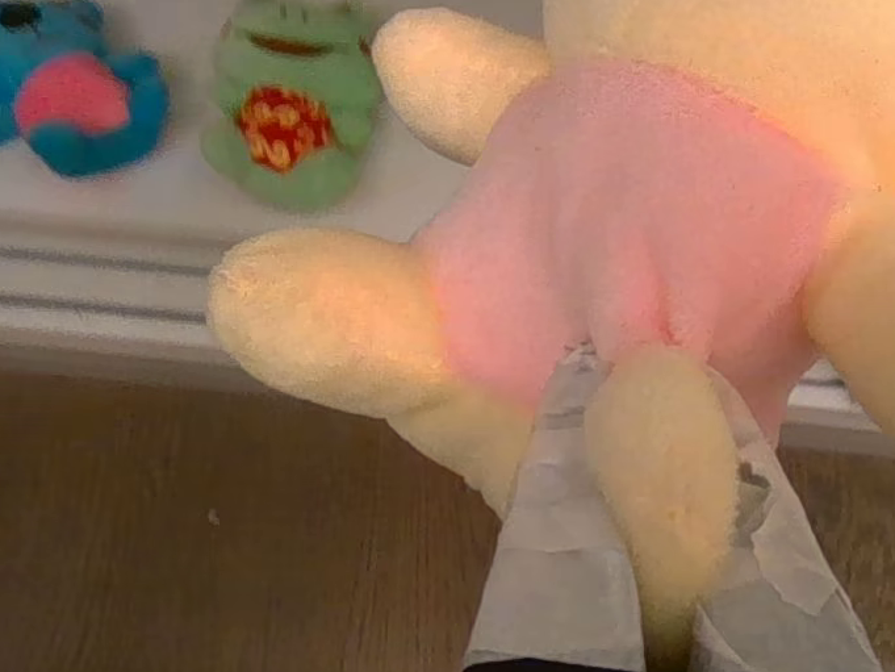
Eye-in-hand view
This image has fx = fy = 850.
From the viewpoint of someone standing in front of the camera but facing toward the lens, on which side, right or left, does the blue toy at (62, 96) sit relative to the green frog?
Right
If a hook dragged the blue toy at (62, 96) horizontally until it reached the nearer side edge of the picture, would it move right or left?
Left
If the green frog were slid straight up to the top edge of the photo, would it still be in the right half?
No
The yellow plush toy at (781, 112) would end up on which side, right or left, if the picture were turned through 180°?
Left
